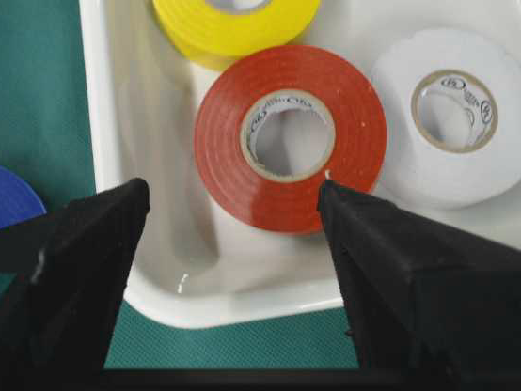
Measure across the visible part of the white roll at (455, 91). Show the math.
Real size ≈ 7.6 cm
Opposite edges: (450, 29), (465, 204)
Size in pixels = √((465 - 450)² + (204 - 29)²) = 176 px
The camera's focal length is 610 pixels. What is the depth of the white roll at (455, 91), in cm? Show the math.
Depth = focal length · real size / size in pixels = 610 · 7.6 / 176 = 26.3 cm
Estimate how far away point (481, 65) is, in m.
0.259
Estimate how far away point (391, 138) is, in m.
0.248
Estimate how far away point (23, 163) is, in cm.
25.2
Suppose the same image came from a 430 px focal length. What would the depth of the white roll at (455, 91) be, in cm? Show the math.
Depth = focal length · real size / size in pixels = 430 · 7.6 / 176 = 18.6 cm
